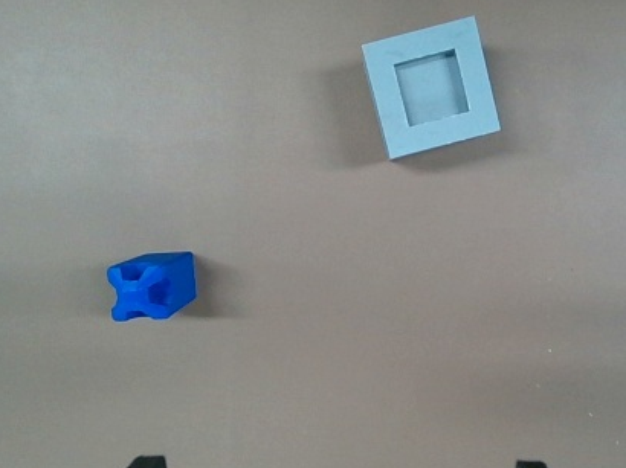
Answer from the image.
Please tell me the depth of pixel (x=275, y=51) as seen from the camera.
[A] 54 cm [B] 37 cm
[A]
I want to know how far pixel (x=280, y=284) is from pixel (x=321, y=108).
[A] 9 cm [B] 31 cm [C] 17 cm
[C]
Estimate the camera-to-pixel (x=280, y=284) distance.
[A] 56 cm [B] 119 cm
[A]
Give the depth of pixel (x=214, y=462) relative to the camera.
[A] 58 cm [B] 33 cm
[A]
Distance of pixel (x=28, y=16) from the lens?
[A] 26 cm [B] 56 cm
[B]
